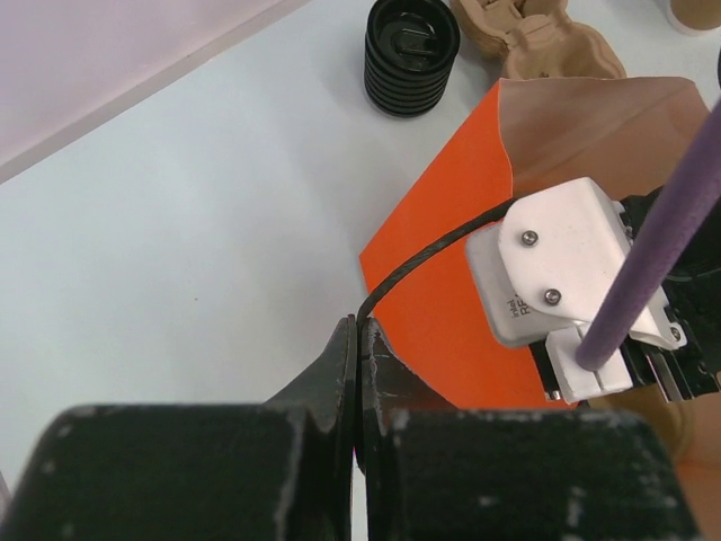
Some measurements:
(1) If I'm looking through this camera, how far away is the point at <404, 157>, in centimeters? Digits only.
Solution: 48.0
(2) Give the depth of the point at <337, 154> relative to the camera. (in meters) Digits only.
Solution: 0.484
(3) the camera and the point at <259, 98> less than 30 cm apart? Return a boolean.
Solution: false
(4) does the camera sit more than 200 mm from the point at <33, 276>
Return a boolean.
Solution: true
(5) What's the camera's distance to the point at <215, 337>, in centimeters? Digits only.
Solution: 45.4
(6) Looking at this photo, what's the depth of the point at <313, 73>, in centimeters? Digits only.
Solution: 50.3
